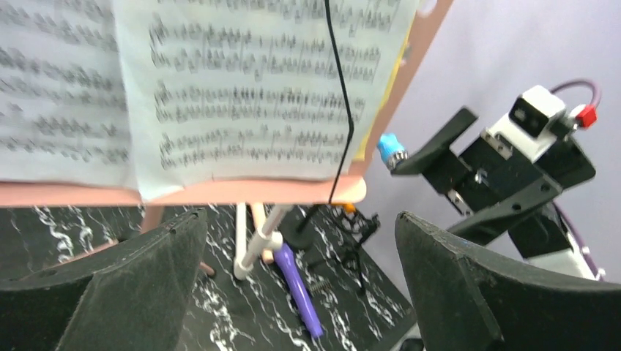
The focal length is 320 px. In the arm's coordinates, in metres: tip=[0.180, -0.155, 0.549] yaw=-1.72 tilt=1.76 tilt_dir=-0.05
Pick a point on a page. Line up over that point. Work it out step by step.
Page: pixel (236, 105)
Going straight down, the gripper lands: below the image
Gap right in the image ~ -0.046 m
Gap up in the image ~ 0.124 m
Image right, in the arm's axes = (cos(yaw), sin(yaw)) = (cos(-1.72), sin(-1.72)) = (-0.149, -0.989)
Image up, in the arm's axes = (-sin(yaw), cos(yaw)) = (0.989, -0.149)
Move = gap right * image right + gap up * image up = -0.046 * (-0.149, -0.989) + 0.124 * (0.989, -0.149) = (0.129, 0.027) m
New position = tip + move = (0.180, -0.155) + (0.129, 0.027) = (0.309, -0.128) m
Length of the move = sqrt(0.129**2 + 0.027**2) = 0.132 m
Lined up already (within 0.02 m)? 0.132 >= 0.02, so no
